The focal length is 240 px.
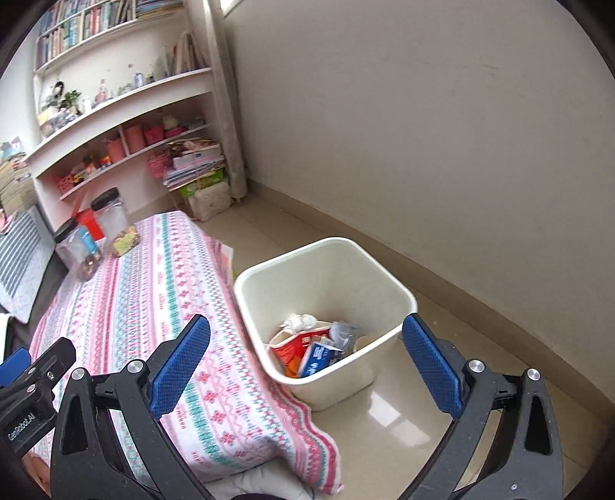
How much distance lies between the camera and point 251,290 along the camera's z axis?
0.39m

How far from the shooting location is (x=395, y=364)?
1.570 ft

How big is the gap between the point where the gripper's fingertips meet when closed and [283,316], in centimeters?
36.1

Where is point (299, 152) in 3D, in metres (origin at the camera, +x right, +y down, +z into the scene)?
(-0.033, -0.361, 0.818)

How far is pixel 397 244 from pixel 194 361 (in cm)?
64.1

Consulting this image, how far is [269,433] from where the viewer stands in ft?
0.64

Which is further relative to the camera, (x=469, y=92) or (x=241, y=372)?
(x=469, y=92)

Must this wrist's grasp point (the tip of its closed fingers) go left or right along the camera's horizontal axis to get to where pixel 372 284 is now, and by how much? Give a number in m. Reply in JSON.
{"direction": "right", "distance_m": 0.108}

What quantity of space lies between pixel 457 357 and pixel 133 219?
5.288 ft

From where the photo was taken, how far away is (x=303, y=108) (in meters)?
0.68

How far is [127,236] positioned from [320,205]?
658mm

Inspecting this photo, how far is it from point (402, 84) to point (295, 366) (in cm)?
63.9

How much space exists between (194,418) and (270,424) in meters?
0.09

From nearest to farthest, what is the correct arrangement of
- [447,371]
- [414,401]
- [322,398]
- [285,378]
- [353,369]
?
[447,371] → [285,378] → [353,369] → [322,398] → [414,401]

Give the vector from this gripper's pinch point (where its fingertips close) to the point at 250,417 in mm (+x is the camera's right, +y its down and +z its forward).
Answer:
(-64, 144, 77)

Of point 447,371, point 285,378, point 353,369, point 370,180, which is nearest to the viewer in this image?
point 447,371

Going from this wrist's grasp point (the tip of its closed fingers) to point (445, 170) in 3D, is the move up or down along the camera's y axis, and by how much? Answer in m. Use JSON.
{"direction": "up", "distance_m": 0.212}

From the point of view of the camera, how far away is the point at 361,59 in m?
0.43

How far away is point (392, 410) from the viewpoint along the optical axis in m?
0.39

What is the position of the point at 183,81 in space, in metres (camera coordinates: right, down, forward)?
(-0.547, -0.745, 0.729)

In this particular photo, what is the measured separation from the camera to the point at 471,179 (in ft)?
1.27

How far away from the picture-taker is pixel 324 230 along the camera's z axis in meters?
0.91

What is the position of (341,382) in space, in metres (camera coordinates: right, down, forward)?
(0.049, 0.191, 0.308)

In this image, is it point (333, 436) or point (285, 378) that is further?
point (333, 436)

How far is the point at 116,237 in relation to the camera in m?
0.48

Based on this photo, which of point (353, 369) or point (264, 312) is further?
point (264, 312)

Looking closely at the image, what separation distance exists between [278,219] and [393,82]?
0.75 m
